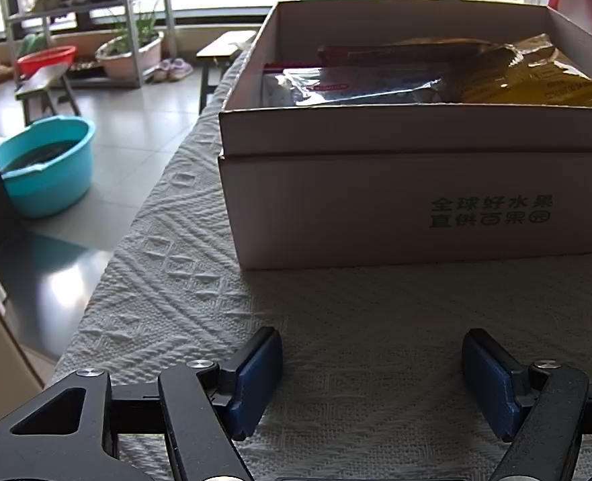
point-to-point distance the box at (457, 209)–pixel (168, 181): 15 centimeters
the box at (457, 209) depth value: 17 centimeters
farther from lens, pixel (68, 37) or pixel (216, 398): Pixel (68, 37)
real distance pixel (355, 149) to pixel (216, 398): 9 centimeters
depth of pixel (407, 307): 17 centimeters
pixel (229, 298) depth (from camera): 18 centimeters
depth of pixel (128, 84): 211 centimeters
